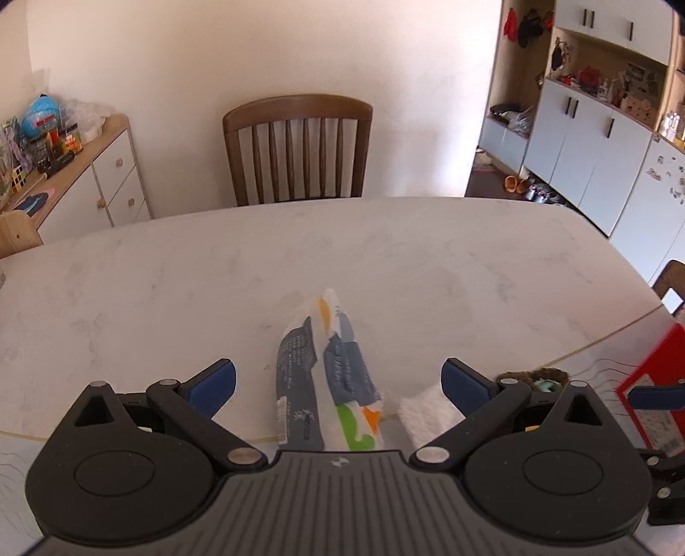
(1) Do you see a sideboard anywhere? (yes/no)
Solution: Yes
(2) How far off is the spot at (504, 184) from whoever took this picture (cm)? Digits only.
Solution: 222.1
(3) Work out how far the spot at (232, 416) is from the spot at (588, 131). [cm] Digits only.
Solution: 241.6
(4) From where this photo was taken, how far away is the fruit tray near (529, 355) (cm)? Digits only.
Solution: No fruit tray in view
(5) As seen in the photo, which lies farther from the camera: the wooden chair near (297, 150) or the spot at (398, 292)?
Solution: wooden chair near (297, 150)
